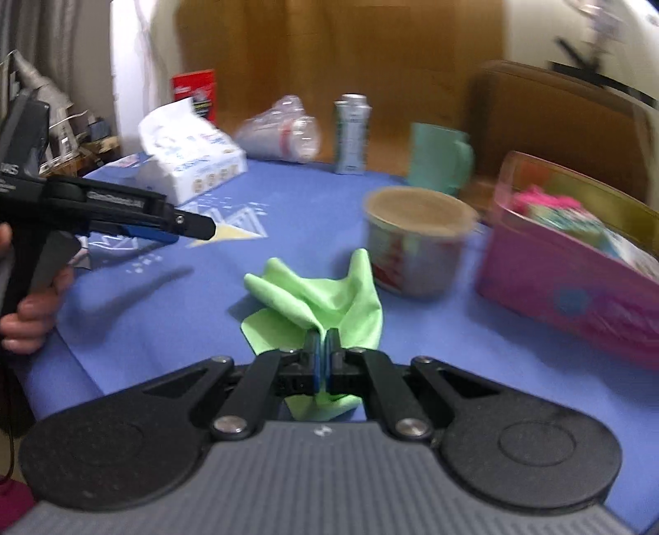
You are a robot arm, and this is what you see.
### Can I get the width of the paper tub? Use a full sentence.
The paper tub has a width of 0.070 m.

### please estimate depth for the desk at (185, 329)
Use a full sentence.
The desk sits 0.179 m from the camera.

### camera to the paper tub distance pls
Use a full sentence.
The scene depth at the paper tub is 0.187 m.

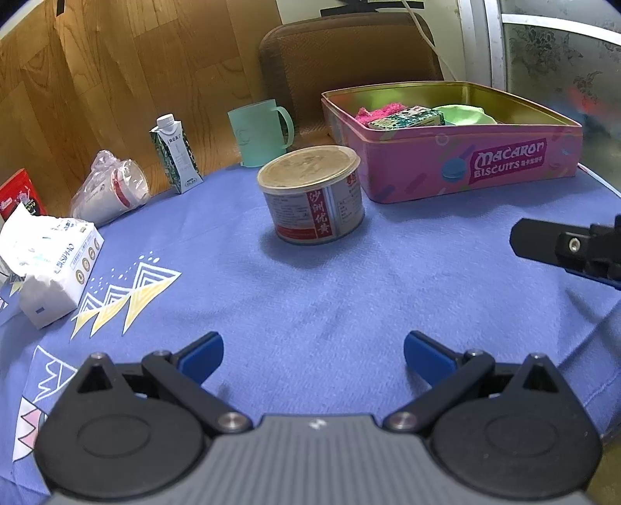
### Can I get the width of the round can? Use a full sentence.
The round can has a width of 0.077 m.

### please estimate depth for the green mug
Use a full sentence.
The green mug sits 0.403 m from the camera.

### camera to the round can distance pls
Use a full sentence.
The scene depth at the round can is 0.205 m.

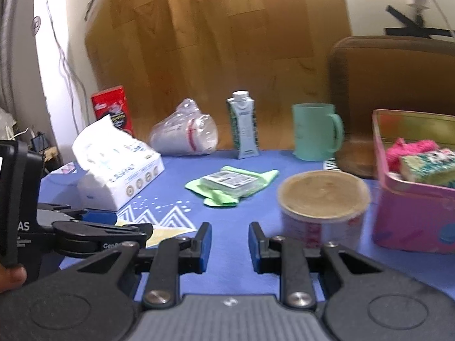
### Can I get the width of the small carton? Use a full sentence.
The small carton has a width of 0.047 m.

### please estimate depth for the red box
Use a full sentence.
The red box sits 0.528 m from the camera.

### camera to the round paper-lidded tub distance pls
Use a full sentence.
The scene depth at the round paper-lidded tub is 0.180 m.

